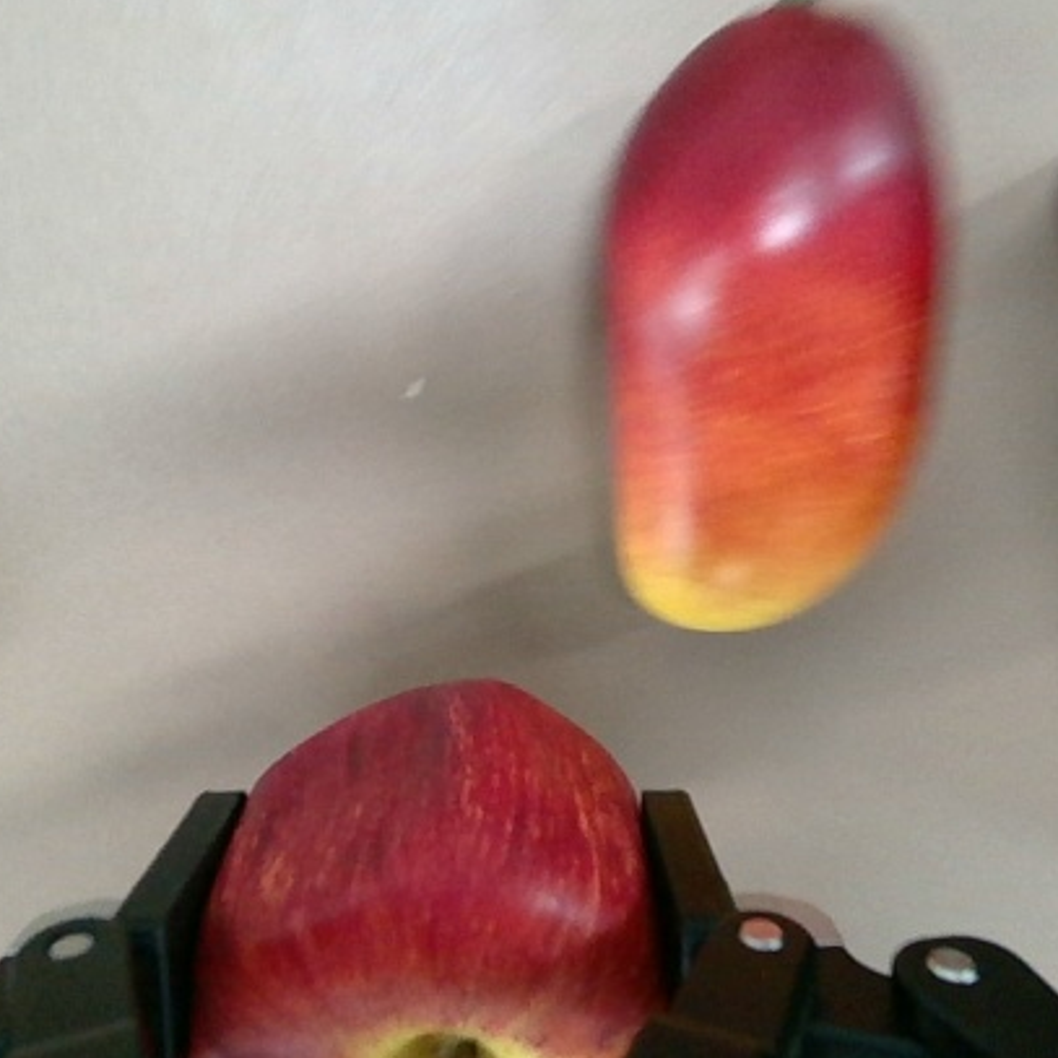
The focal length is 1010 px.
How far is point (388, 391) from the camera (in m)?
0.23
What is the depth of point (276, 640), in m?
0.24
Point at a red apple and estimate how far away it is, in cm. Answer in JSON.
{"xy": [430, 900], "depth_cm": 12.1}
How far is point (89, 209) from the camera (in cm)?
21.3
